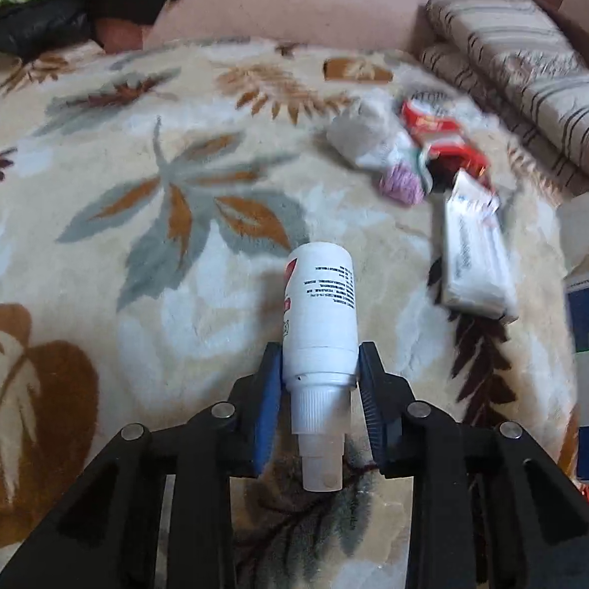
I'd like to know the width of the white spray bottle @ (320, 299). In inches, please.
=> 1.0
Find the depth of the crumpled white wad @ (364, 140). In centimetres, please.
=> 21.1
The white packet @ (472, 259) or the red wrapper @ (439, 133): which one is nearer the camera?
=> white packet
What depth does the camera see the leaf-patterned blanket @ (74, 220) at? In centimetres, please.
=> 13.6
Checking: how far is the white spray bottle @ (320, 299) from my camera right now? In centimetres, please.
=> 11.5
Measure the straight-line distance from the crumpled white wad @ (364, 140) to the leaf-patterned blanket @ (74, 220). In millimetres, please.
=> 204
